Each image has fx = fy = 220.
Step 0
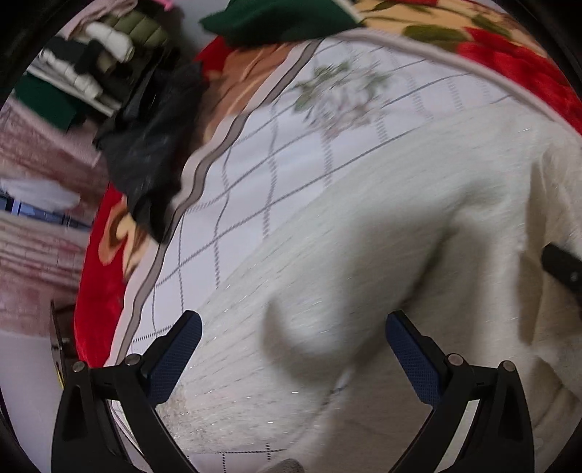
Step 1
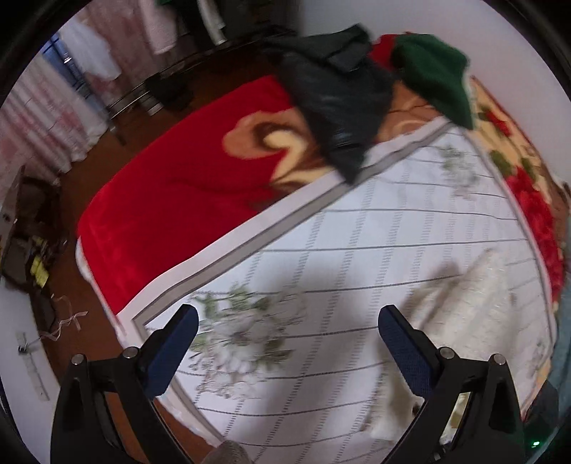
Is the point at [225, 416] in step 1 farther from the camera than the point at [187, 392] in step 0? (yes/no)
Yes
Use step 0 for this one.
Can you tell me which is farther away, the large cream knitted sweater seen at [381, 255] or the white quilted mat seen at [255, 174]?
white quilted mat
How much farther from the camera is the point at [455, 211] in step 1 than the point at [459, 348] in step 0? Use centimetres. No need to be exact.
20
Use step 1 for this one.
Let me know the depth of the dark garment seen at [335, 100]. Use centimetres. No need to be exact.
28
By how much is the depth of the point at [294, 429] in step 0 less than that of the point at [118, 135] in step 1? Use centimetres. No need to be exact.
75
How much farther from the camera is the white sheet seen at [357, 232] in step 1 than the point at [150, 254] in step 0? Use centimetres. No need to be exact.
6
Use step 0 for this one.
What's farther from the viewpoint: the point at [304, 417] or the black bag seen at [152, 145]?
black bag seen at [152, 145]
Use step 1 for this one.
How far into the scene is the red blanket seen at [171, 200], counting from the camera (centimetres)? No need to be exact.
29
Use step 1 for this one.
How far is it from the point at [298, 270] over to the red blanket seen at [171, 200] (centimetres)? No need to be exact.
21
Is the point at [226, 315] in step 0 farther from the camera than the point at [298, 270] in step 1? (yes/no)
No
